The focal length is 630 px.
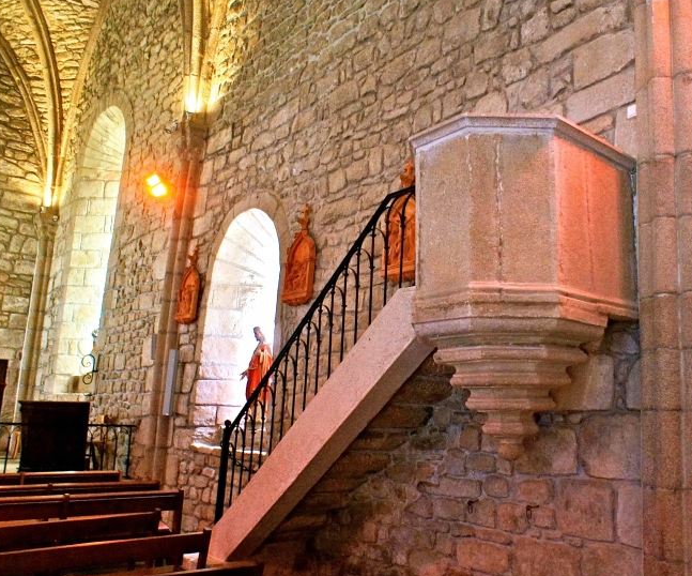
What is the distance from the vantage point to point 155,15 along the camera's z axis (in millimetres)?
8838

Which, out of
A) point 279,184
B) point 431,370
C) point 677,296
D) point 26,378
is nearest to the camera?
point 677,296

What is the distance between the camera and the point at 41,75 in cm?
1152

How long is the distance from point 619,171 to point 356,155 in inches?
99.9

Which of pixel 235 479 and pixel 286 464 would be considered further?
pixel 235 479

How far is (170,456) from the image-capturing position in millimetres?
6848

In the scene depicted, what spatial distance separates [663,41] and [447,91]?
168 centimetres

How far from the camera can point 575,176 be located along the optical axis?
2877 mm

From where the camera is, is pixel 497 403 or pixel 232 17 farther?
pixel 232 17

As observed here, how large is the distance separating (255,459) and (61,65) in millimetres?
8850

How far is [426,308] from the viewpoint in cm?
283

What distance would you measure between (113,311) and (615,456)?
7.19m

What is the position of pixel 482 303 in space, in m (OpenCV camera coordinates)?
(0.57, 0.07, 2.66)

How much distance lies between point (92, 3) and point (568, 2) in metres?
9.22

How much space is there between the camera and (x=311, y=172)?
5711 mm

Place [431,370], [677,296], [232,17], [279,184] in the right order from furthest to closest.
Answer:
[232,17], [279,184], [431,370], [677,296]

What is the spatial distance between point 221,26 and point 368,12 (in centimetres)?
268

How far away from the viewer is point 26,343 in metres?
10.8

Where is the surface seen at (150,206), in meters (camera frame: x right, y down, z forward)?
(-2.56, -1.07, 8.22)

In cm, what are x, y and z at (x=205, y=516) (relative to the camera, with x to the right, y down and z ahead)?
(-135, 219, 600)

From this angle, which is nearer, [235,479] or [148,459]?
[235,479]

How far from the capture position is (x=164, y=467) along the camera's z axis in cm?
687

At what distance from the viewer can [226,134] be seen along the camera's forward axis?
23.3 ft
